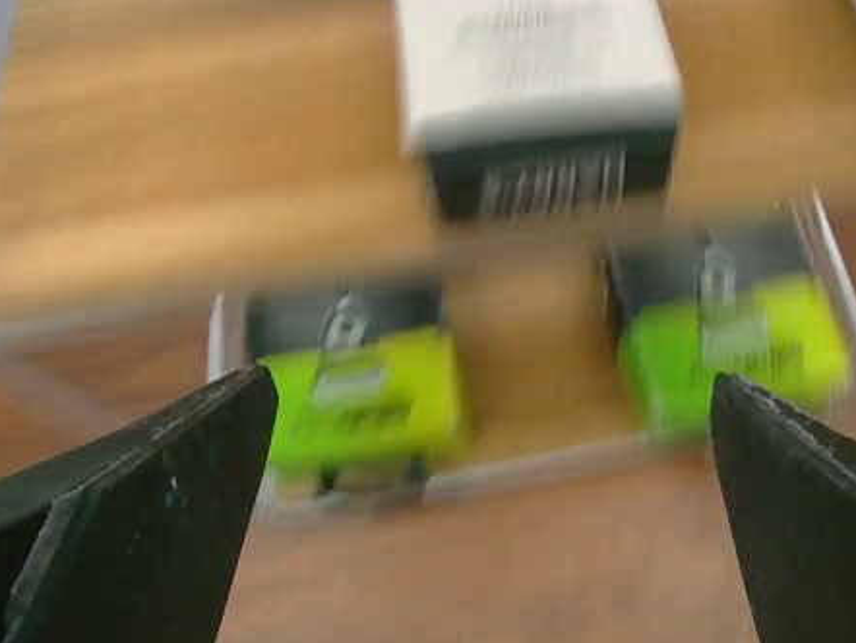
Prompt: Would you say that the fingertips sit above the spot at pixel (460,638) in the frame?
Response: Yes

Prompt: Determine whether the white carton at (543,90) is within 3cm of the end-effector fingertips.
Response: No

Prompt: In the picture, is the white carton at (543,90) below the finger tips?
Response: No

